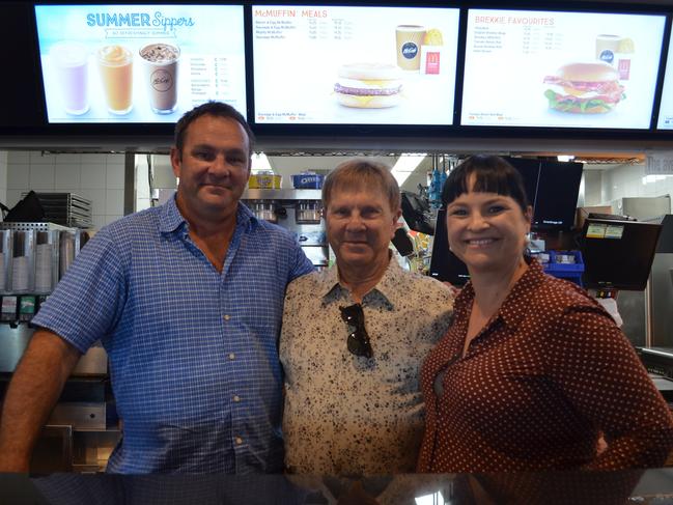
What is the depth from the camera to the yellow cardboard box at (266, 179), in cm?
370.5
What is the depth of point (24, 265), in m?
2.955
